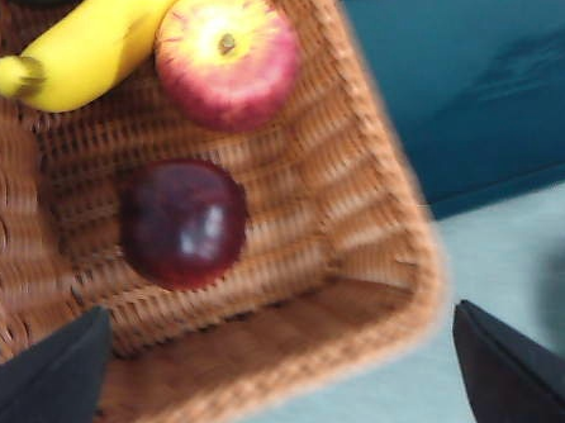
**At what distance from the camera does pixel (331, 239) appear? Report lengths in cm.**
It's about 31.2 centimetres away.

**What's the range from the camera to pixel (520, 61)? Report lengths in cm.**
Somewhere near 38.6 centimetres.

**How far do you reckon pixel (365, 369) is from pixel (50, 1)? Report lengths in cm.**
It's about 25.3 centimetres.

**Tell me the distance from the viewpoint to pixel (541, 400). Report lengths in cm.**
It's roughly 8.8 centimetres from the lens.

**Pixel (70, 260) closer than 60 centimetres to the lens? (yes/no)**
yes

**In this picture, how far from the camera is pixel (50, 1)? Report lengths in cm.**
Estimated at 28.9 centimetres.

